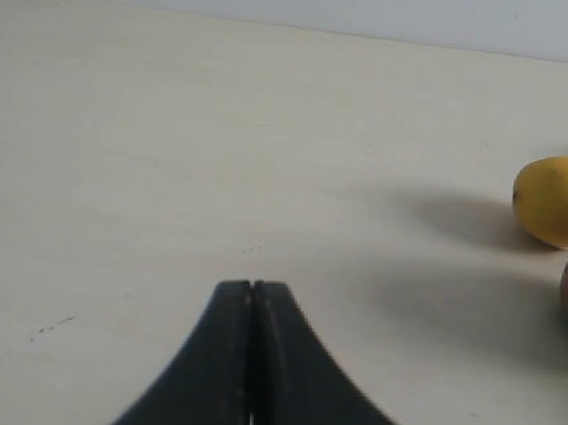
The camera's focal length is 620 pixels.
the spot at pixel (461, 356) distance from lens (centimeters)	34.5
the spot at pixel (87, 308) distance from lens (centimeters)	33.5
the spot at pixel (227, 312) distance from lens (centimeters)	10.2
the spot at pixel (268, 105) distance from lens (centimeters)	52.1
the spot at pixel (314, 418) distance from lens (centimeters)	7.5
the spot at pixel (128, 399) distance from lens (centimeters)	29.9
